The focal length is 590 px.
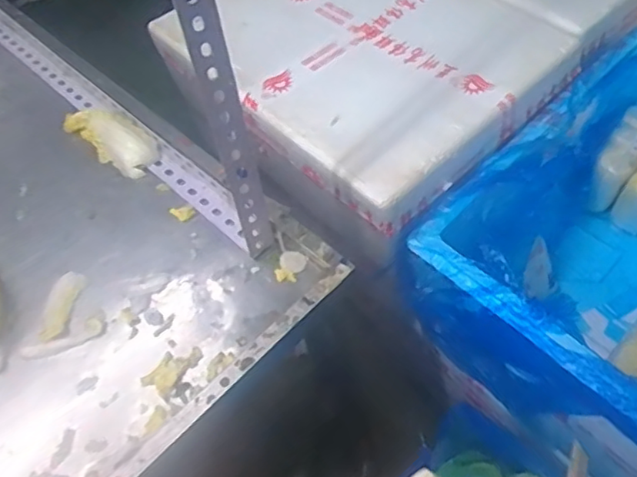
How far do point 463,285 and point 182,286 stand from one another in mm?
321

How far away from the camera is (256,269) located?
0.711 metres

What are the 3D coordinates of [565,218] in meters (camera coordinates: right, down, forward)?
(0.425, -0.031, 0.971)

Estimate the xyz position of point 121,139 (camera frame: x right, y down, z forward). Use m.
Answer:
(-0.253, -0.136, 0.850)

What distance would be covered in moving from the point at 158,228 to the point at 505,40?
1.823 ft

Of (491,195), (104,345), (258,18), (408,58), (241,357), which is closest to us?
(241,357)

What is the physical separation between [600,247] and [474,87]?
1.277ft

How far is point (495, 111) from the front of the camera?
0.788 meters

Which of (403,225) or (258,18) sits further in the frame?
(258,18)

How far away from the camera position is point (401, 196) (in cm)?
75.6

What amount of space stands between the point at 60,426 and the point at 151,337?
10.5 cm

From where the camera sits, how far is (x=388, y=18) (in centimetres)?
94.7

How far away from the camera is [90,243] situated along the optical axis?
2.556ft

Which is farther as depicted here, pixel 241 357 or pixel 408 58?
pixel 408 58

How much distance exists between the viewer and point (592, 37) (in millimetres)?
871

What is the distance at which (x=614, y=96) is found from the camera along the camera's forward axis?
2.964 feet

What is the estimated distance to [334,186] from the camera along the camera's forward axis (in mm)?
811

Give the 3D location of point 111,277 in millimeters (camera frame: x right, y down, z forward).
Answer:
(-221, 38, 740)

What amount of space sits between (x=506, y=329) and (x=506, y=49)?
0.417 m

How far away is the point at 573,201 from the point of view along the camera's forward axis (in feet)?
3.148

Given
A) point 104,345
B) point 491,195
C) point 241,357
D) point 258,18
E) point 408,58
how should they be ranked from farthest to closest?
1. point 258,18
2. point 408,58
3. point 491,195
4. point 104,345
5. point 241,357

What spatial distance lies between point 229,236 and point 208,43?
0.305 meters
